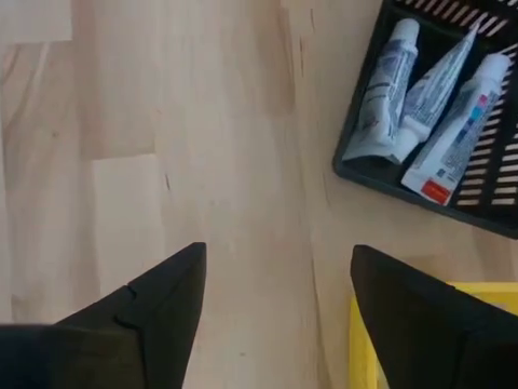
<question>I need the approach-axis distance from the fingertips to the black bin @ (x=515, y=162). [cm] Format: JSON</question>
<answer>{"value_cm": 9.9}</answer>
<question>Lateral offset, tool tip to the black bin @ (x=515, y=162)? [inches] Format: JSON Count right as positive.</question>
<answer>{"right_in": 5.5}</answer>
